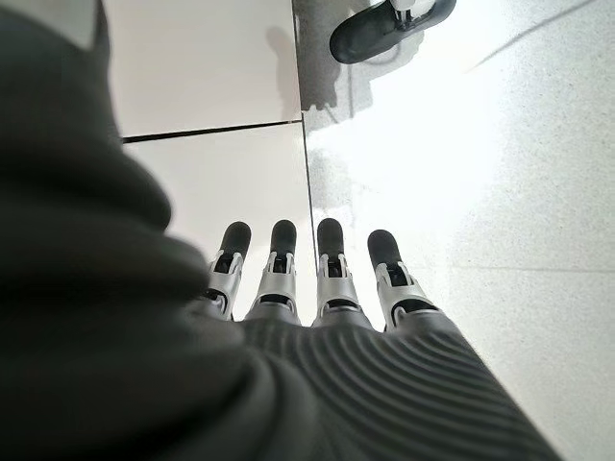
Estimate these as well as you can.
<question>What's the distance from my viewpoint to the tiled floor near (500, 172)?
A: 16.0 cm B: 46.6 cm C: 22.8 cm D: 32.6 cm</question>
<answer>B</answer>
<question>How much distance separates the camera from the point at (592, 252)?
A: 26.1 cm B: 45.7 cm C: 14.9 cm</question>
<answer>B</answer>
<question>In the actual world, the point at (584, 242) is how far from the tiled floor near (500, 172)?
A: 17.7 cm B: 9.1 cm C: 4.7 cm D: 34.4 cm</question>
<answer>A</answer>
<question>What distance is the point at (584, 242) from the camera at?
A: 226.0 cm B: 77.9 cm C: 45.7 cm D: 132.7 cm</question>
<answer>C</answer>
